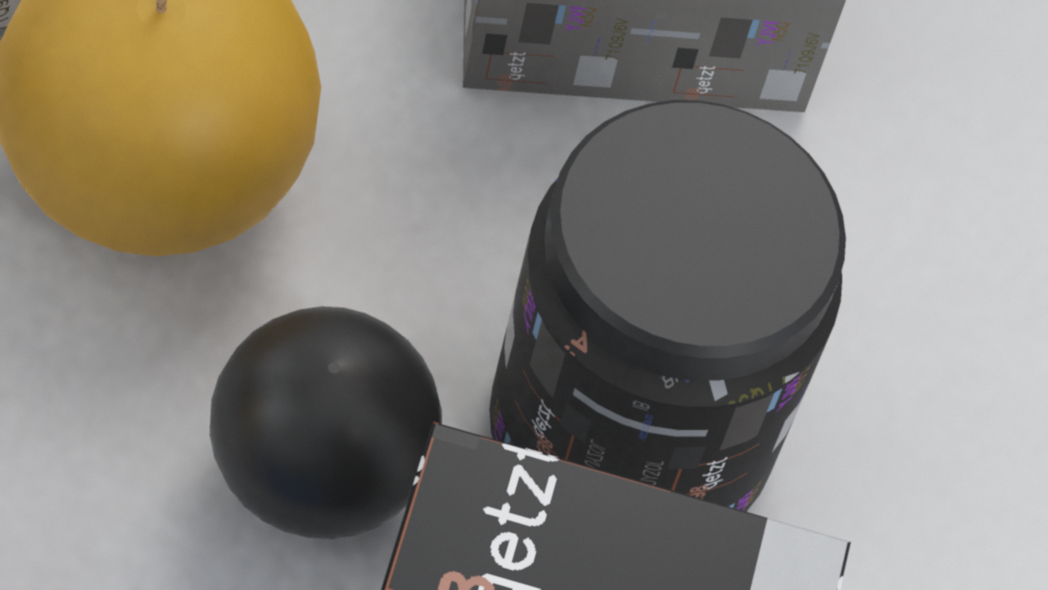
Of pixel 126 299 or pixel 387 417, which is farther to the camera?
pixel 126 299

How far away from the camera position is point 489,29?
84.3cm

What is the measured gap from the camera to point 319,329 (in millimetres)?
765

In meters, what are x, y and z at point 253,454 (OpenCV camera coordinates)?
(-0.064, 0.038, 0.759)

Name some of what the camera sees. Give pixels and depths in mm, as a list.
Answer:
- jar (673,301): 721 mm

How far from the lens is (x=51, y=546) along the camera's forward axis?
0.788 metres

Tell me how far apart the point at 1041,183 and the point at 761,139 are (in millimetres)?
157

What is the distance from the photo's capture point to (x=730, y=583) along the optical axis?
2.055 ft

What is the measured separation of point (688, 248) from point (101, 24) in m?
0.157

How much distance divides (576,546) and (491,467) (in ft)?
0.076

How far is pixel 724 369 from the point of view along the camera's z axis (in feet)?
2.370

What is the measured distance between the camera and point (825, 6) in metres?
0.833

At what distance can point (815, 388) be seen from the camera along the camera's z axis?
32.92 inches

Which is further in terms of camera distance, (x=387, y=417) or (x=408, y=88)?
(x=408, y=88)

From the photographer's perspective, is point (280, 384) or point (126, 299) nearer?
point (280, 384)

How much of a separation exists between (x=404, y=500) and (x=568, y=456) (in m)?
0.041

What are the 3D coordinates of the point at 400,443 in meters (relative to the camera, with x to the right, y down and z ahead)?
(-0.029, 0.035, 0.761)

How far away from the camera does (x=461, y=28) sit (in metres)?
0.878
